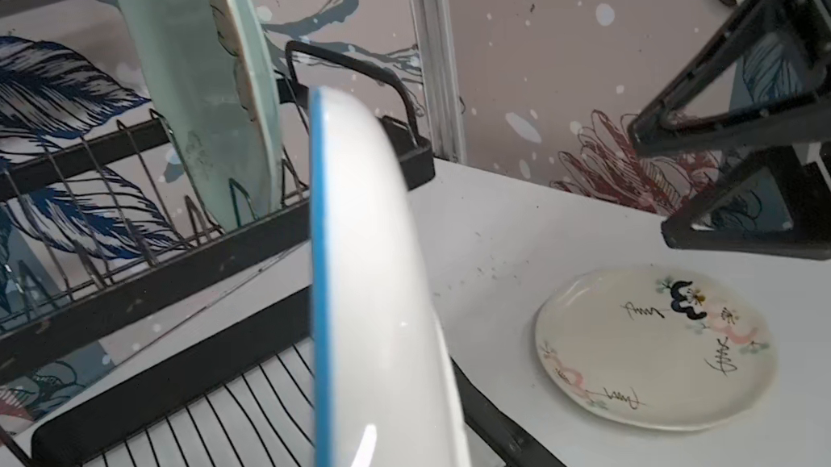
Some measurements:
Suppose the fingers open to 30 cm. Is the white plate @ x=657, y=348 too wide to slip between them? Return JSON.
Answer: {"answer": false}
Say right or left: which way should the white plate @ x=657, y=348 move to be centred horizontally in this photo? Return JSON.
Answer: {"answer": "left"}
